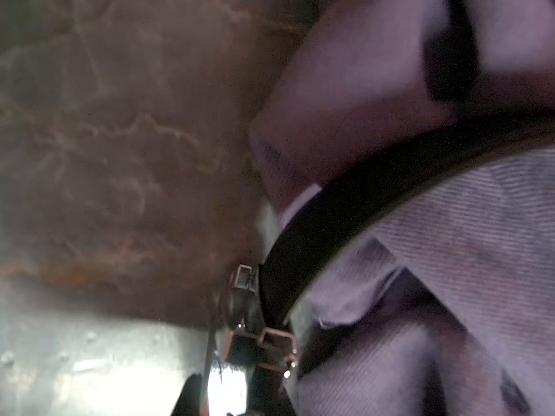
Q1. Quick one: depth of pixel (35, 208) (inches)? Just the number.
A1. 3.1

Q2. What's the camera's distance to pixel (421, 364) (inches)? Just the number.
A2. 4.4

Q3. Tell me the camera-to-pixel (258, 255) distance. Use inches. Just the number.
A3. 4.4

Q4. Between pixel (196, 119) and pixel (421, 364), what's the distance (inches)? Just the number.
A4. 4.0

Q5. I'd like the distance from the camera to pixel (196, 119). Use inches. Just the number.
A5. 3.7

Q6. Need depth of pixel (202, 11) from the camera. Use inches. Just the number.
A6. 3.5

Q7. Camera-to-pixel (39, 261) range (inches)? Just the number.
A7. 3.3

